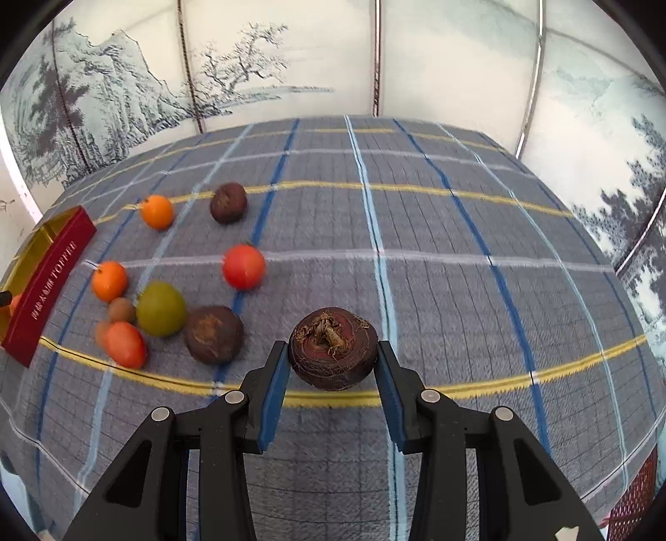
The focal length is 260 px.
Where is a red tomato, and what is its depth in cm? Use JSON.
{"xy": [244, 265], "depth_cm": 16.5}
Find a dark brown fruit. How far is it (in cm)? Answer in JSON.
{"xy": [331, 344], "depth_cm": 10.6}
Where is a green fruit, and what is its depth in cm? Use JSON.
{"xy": [160, 307], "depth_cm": 13.8}
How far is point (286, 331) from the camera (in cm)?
15.8
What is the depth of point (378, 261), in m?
0.20
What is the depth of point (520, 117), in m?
0.49
